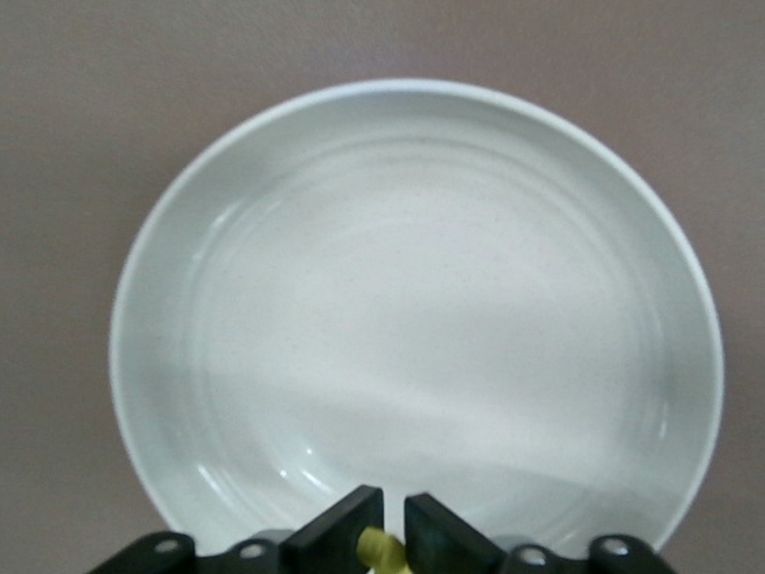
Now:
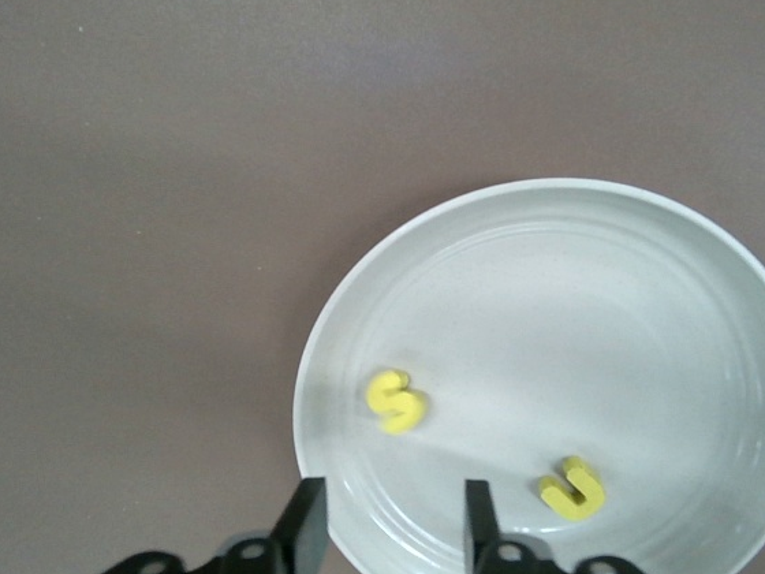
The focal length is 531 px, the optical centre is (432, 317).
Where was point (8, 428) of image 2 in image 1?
out of view
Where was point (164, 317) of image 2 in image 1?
out of view
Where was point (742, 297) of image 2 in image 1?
[633, 230]
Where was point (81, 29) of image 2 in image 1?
out of view
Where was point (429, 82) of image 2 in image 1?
out of view
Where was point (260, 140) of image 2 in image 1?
[72, 57]
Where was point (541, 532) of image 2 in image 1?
hidden
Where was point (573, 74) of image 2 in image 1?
out of view
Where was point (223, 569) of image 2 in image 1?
on the gripper
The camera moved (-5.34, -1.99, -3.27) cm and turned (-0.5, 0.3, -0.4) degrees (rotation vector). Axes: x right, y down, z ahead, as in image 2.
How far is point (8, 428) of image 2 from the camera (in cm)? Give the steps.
Match in image 1: out of view, so can't triangulate
Estimated depth ~ 25.3 cm
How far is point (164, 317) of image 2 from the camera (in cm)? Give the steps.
Match in image 1: out of view, so can't triangulate
Estimated depth ~ 23.1 cm
